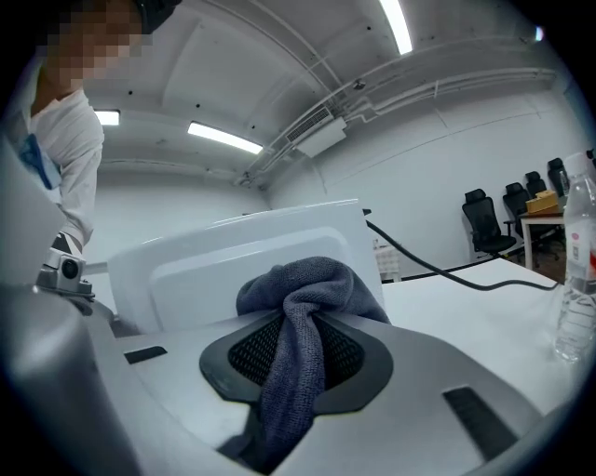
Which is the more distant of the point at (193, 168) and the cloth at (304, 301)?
The point at (193, 168) is the more distant one.
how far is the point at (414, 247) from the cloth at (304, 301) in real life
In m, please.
roughly 2.623 metres
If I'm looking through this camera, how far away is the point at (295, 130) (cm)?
That's 206.1 centimetres.
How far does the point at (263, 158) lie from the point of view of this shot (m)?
The depth is 2.932 metres.
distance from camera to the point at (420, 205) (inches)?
About 70.8 inches.
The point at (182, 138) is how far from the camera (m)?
Close to 1.761 metres.
